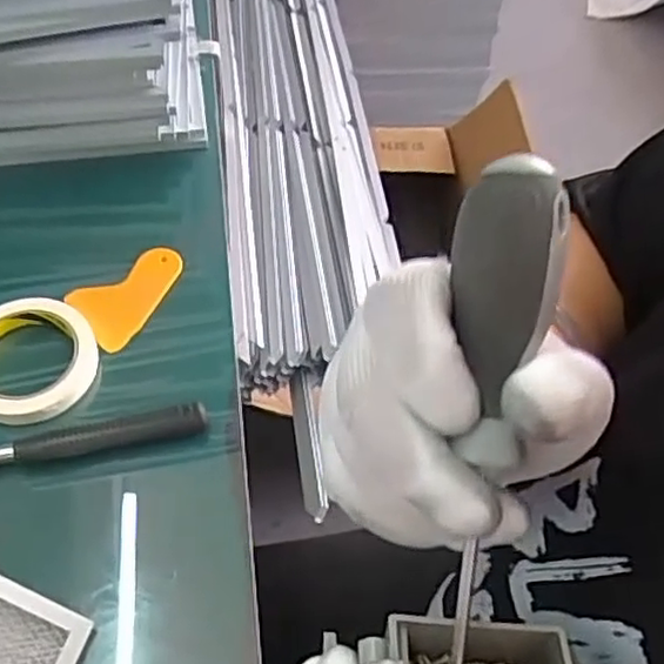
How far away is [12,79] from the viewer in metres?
0.59

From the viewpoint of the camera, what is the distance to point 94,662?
0.44m

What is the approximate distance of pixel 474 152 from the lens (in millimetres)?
1287

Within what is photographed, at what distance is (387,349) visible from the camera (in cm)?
21.4

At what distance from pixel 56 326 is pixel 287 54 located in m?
0.61

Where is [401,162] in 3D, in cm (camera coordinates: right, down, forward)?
(9.8, -26.2, 122.4)

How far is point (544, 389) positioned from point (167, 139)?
552 millimetres

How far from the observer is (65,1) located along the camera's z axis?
56.2cm

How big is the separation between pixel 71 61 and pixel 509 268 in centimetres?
49.3

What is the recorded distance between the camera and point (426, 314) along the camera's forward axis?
214 mm

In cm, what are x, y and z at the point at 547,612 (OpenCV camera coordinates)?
(7.3, 9.8, 27.7)

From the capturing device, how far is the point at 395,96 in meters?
1.70

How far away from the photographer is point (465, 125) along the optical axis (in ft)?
4.21

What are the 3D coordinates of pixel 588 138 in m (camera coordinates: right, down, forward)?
(0.615, -0.478, 2.015)

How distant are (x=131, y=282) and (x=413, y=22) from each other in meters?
1.20

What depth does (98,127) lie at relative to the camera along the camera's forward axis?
64.8 cm
